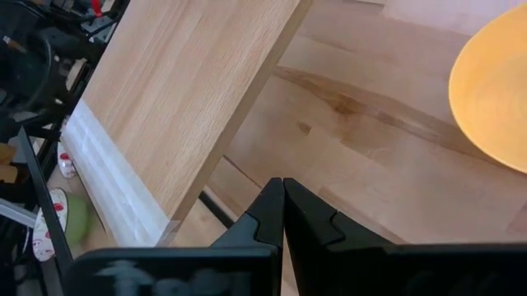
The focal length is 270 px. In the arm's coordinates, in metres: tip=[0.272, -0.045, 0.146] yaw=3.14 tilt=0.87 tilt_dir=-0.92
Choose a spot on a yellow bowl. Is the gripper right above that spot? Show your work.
Yellow bowl: pixel (494, 98)
Spot straight below the gripper: (380, 211)
Offset right in the image ≈ 0.092 m
Offset up in the image ≈ 0.079 m
Image right, in the arm's axes = (cos(yaw), sin(yaw)) = (cos(3.14), sin(3.14)) = (-1.000, 0.002)
Image up, in the arm's axes = (-sin(yaw), cos(yaw)) = (-0.002, -1.000)
Move = offset right × image right + offset up × image up = 0.092 × (-1.000, 0.002) + 0.079 × (-0.002, -1.000) = (-0.092, -0.079) m
Goal = tip + move = (0.272, -0.045) + (-0.092, -0.079) = (0.180, -0.124) m
Distance to move = √((-0.092)² + (-0.079)²) = 0.121 m
Lined up (within 0.02 m)? 0.121 ≥ 0.02, so no
